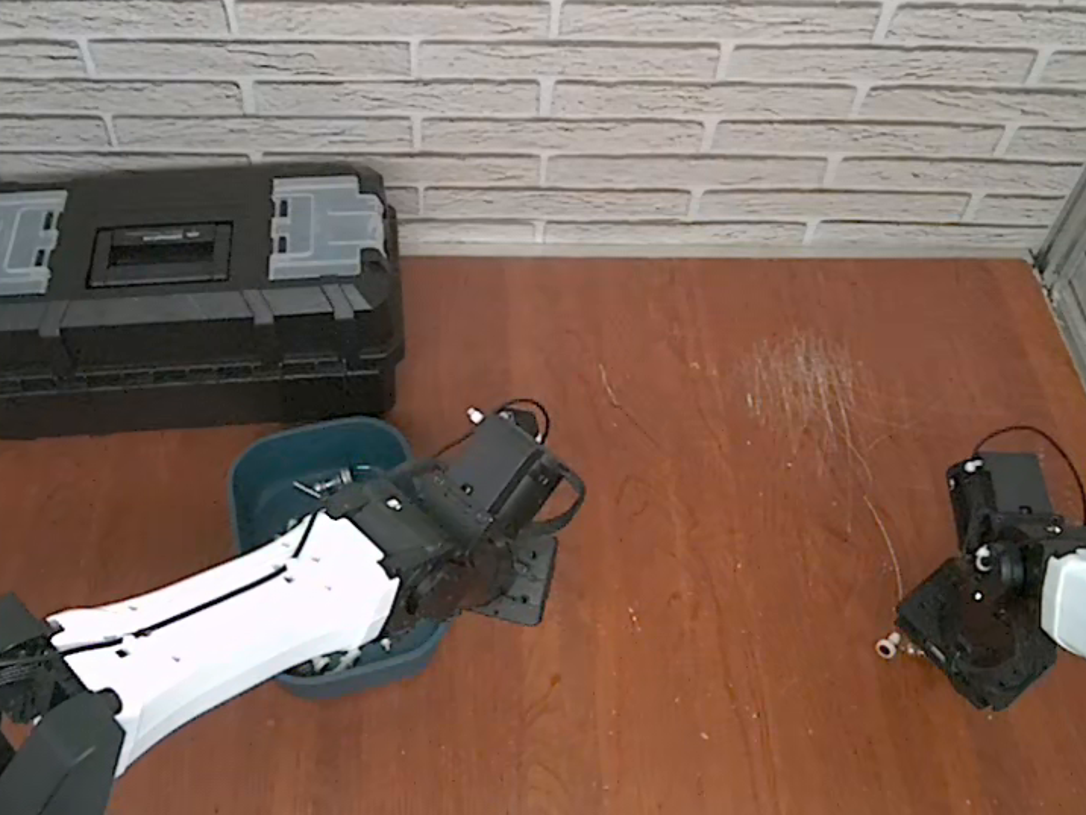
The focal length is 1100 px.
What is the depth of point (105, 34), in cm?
106.0
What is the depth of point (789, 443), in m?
1.076
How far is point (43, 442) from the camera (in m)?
1.067
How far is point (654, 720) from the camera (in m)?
0.905
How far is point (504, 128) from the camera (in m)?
1.145
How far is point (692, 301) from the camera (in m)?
1.198
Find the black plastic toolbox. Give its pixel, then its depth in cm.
(149, 298), 94.8 cm
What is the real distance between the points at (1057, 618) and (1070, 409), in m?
0.537
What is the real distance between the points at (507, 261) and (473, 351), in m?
0.141
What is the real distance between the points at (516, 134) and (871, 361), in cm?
43.8
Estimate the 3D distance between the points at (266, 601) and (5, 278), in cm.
56.0
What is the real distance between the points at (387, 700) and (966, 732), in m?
0.475
